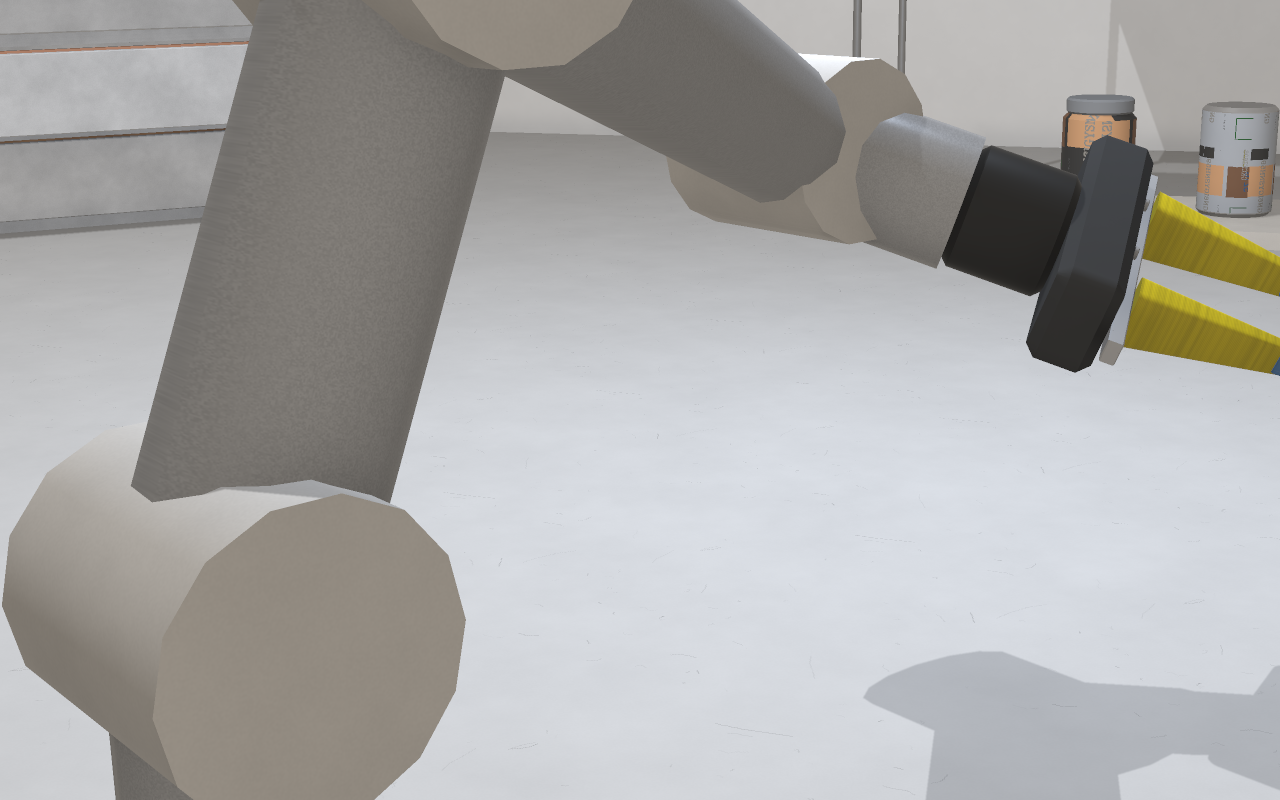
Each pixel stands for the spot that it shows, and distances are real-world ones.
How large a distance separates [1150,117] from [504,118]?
3.204 feet

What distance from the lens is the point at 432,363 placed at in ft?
4.265

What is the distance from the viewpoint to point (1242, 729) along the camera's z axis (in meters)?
0.695

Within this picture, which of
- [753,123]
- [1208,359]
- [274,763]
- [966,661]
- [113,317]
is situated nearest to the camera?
[274,763]

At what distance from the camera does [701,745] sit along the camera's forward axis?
68.8cm

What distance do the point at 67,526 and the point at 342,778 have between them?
79mm

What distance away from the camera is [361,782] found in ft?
1.197

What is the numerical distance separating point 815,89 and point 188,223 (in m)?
1.437

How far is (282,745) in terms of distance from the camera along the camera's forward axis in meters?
0.350

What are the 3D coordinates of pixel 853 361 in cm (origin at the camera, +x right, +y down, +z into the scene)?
(15.6, -2.8, 128.8)

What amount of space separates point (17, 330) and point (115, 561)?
3.777 feet

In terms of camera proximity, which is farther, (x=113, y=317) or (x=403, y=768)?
(x=113, y=317)

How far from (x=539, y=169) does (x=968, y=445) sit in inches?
52.87

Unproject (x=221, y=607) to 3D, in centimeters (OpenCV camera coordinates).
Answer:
(-8.0, 4.0, 33.6)

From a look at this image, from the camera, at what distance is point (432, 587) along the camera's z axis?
0.367 metres

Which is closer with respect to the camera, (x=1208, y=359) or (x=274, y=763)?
(x=274, y=763)

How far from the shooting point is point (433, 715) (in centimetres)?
37.4

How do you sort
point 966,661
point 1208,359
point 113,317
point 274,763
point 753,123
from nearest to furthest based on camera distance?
point 274,763
point 753,123
point 1208,359
point 966,661
point 113,317

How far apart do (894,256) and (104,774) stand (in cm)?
114.8

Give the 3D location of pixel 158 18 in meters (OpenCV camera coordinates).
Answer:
(-0.520, -0.412, 1.900)

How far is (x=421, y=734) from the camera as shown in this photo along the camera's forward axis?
0.372 metres

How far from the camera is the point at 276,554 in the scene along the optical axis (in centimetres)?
34.1
